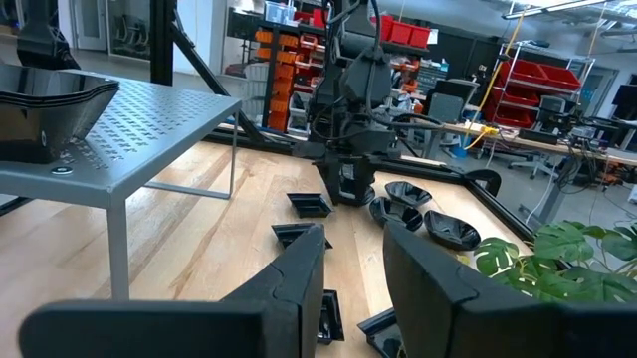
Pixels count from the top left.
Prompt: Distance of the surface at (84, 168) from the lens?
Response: ~18.1 cm.

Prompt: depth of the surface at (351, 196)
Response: ~54.9 cm.

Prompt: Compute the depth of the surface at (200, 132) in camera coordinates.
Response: ~29.6 cm.

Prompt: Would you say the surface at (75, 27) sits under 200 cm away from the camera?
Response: No.

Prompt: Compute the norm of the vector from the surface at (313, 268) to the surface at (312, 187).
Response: ~53.7 cm.

